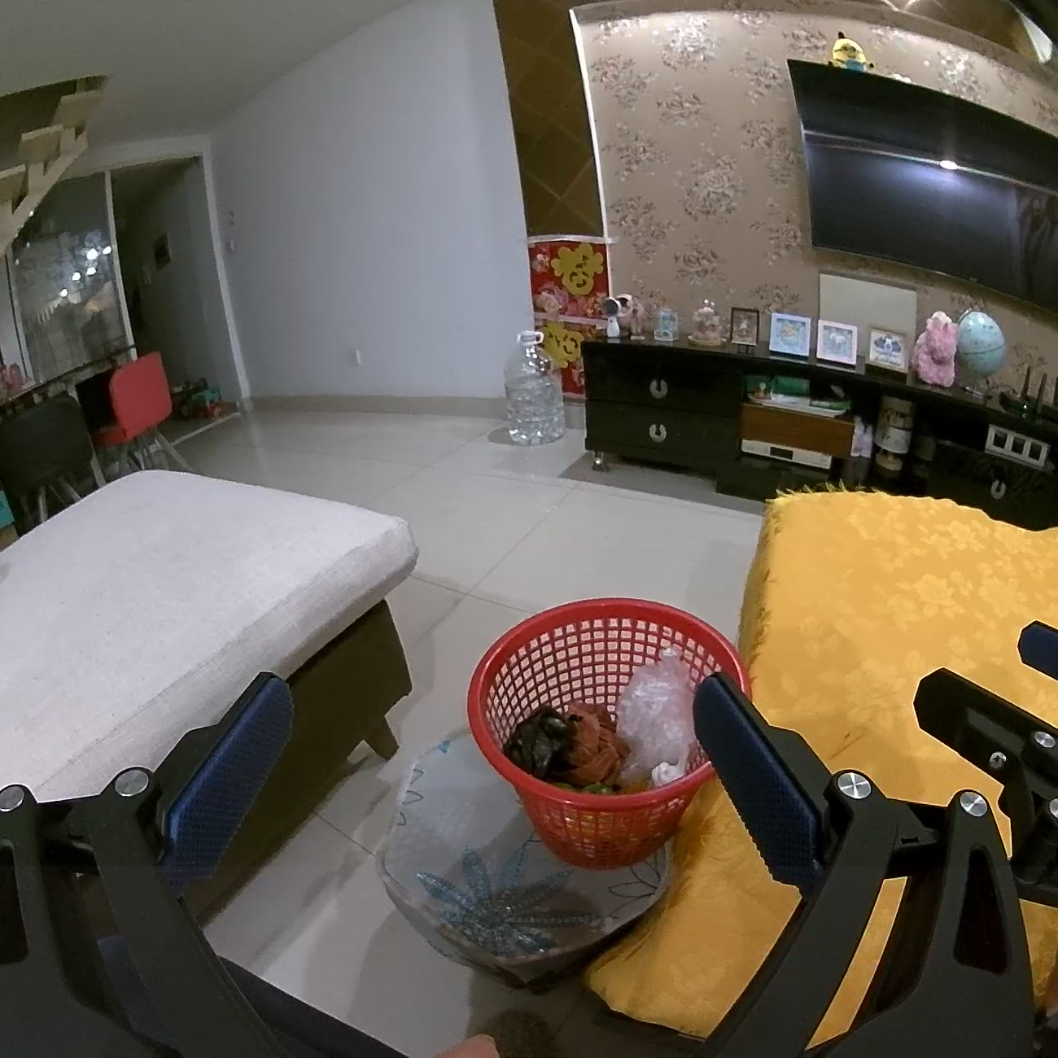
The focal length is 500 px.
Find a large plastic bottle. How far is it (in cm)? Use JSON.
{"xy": [532, 387], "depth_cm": 184.7}
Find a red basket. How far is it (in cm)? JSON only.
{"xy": [578, 652], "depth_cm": 44.0}
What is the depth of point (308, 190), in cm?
215.7
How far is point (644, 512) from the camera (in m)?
1.375
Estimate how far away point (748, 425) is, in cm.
131.6
